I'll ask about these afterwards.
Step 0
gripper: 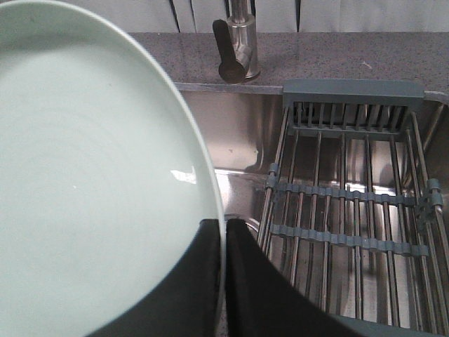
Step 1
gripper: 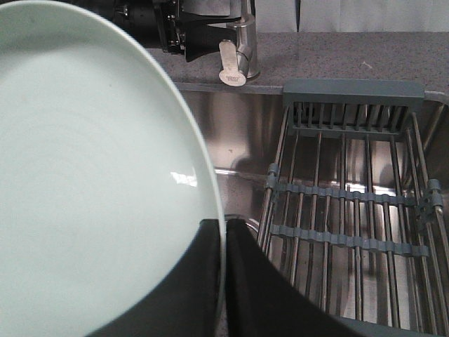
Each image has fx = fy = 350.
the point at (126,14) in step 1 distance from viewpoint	0.398 m
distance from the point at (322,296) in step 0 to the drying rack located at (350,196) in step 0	0.140 m
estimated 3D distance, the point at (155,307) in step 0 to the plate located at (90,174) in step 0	0.110 m
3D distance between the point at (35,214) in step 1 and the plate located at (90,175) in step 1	0.035 m
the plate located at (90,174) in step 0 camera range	0.164 m
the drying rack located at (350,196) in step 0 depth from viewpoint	0.476 m
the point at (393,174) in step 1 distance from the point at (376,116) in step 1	0.093 m
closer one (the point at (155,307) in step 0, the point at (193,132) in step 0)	the point at (155,307) in step 0
